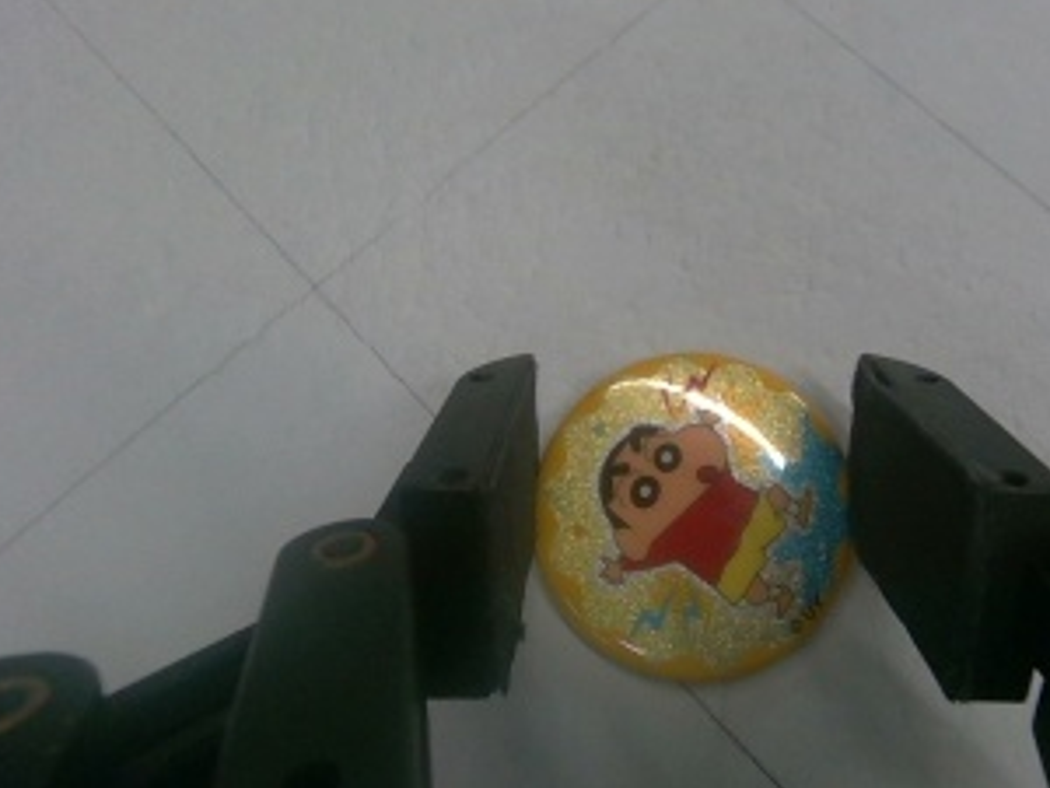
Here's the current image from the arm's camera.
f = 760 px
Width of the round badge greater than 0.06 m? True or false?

false

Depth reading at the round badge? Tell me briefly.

It's 0.085 m away.

